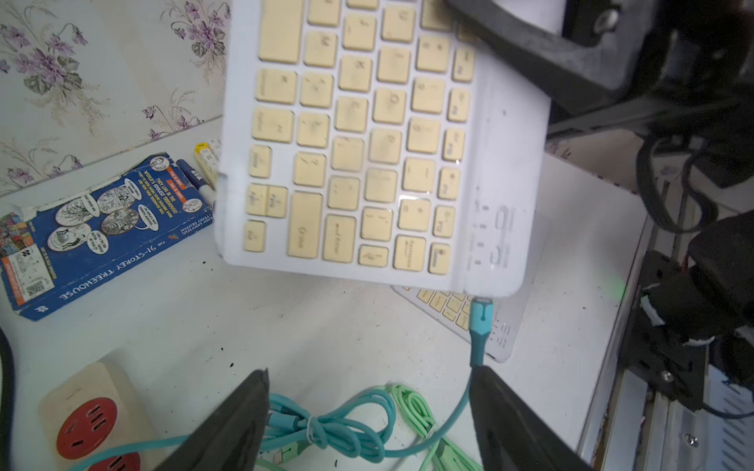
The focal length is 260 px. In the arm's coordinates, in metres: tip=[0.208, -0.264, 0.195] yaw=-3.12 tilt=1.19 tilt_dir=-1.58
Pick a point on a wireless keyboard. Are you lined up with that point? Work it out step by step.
Wireless keyboard: pixel (383, 134)
Going straight down, the gripper lands at: (360, 440)
Error right in the picture ≈ 0.003 m
Error up in the picture ≈ 0.086 m
Picture right, in the arm's axes = (cos(yaw), sin(yaw)) = (cos(-3.12), sin(-3.12)) = (-1.000, -0.022)
Picture up, in the arm's axes = (-sin(yaw), cos(yaw)) = (0.022, -1.000)
Move = error right × picture right + error up × picture up = 0.003 × (-1.000, -0.022) + 0.086 × (0.022, -1.000) = (-0.001, -0.086) m
New position = tip + move = (0.208, -0.264) + (-0.001, -0.086) = (0.207, -0.350) m
Length of the move = √((-0.001)² + (-0.086)²) = 0.086 m
Lined up (within 0.02 m)? 0.086 ≥ 0.02, so no
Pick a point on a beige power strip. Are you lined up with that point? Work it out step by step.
Beige power strip: pixel (92, 414)
Going straight down, the gripper lands at: (360, 440)
Error right in the picture ≈ -0.212 m
Error up in the picture ≈ 0.013 m
Picture right, in the arm's axes = (cos(yaw), sin(yaw)) = (cos(-3.12), sin(-3.12)) = (-1.000, -0.022)
Picture up, in the arm's axes = (-sin(yaw), cos(yaw)) = (0.022, -1.000)
Move = error right × picture right + error up × picture up = -0.212 × (-1.000, -0.022) + 0.013 × (0.022, -1.000) = (0.212, -0.008) m
New position = tip + move = (0.208, -0.264) + (0.212, -0.008) = (0.420, -0.272) m
Length of the move = √(0.212² + (-0.008)²) = 0.212 m
Lined up (within 0.02 m)? 0.212 ≥ 0.02, so no
